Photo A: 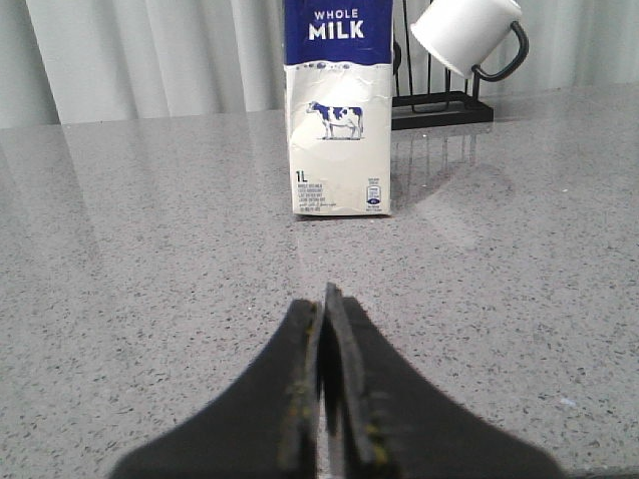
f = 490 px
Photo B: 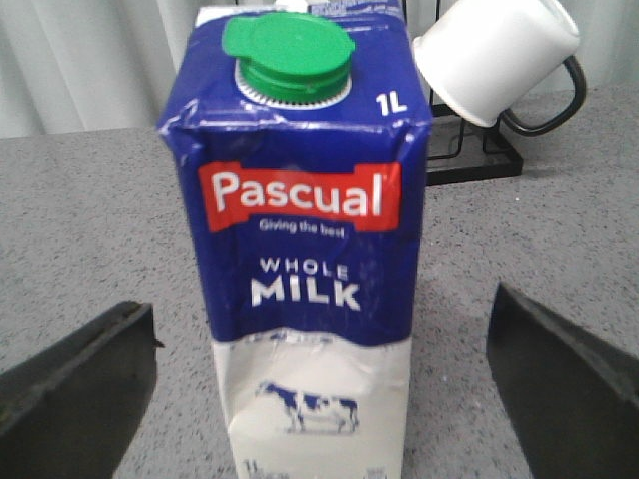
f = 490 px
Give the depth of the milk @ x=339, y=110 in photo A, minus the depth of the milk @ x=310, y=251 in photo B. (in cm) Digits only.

18.2

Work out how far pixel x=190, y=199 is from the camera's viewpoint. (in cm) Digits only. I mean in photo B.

13.5

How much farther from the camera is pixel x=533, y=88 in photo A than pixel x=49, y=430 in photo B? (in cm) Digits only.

66.6

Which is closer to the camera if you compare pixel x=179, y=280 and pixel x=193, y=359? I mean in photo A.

pixel x=193, y=359

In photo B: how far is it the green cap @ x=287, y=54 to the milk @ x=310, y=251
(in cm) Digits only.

5.6

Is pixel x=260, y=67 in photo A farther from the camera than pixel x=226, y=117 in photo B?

yes

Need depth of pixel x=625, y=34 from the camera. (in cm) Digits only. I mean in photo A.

70.9

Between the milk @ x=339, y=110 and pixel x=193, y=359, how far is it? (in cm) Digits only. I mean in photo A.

18.5

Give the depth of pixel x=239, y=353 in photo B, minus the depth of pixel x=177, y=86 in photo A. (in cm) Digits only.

-55.9

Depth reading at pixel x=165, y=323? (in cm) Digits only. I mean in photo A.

26.9

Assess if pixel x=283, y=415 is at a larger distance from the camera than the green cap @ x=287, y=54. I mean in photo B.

yes

